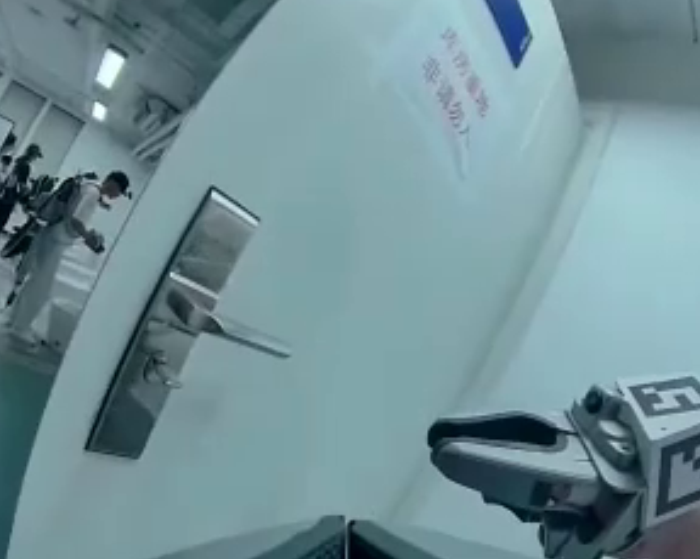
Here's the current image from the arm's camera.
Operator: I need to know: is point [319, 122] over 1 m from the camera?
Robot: no
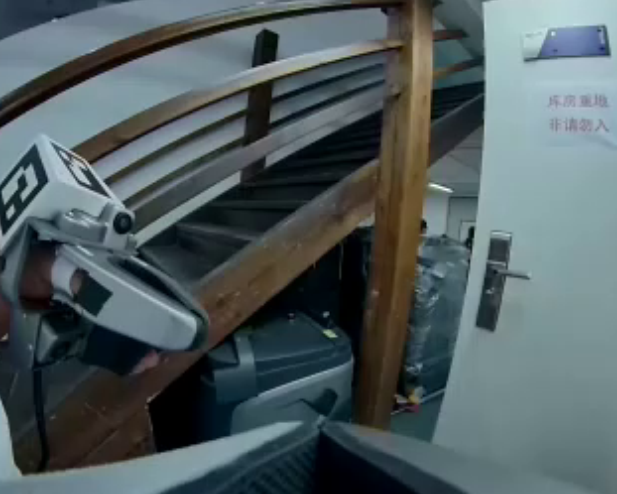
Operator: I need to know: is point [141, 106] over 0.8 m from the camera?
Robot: yes
